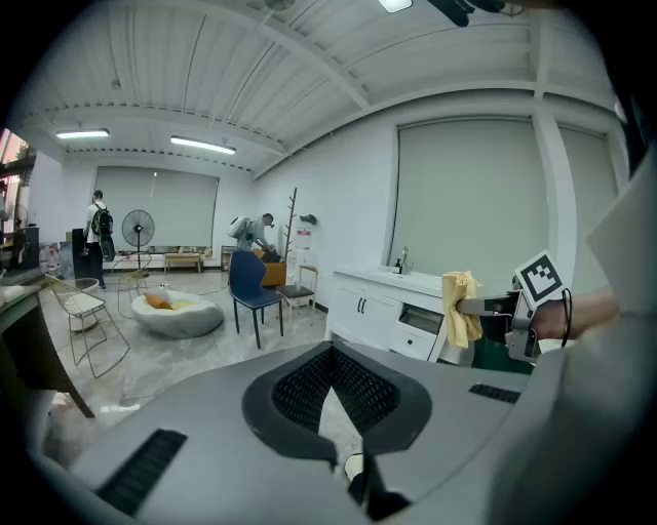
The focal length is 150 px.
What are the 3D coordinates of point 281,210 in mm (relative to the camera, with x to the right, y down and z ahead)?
(-966, -1110, 3064)

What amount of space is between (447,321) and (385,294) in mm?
831

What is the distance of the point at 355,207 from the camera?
5.919ft

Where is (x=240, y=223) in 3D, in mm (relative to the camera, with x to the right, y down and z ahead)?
(-1460, -685, 2349)

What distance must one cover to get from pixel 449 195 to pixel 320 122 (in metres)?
2.20

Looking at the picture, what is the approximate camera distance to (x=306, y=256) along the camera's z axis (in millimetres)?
2239

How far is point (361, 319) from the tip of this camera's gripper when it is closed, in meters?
1.19

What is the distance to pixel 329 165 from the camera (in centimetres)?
211.7

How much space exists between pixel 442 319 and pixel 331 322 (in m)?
0.96

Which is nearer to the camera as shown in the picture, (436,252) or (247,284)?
(436,252)

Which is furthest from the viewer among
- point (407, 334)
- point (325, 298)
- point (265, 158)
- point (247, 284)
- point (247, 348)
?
point (265, 158)

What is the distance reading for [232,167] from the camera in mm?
3753

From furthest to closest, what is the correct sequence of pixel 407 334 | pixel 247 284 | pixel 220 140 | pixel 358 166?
pixel 220 140
pixel 358 166
pixel 247 284
pixel 407 334

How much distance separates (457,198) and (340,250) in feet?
4.65

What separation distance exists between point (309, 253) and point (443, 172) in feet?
6.38

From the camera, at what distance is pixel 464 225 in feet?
3.68

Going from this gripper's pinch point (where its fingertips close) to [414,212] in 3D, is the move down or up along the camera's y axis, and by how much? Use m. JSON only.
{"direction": "up", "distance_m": 0.590}

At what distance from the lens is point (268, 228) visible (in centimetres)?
349.8

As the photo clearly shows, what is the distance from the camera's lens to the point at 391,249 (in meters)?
1.65

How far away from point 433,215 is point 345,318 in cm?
130.3

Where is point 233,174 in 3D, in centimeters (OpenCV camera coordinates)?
(-282.7, -267.1, 384.4)

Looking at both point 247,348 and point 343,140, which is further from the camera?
point 343,140

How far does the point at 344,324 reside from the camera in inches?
52.26

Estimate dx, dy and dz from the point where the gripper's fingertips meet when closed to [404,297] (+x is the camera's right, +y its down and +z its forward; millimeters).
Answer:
(506, 175, 856)

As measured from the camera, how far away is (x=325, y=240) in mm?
2156

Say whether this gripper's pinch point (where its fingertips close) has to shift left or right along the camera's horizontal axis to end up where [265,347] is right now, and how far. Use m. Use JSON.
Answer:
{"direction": "left", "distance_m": 0.588}

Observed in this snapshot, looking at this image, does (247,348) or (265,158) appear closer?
(247,348)
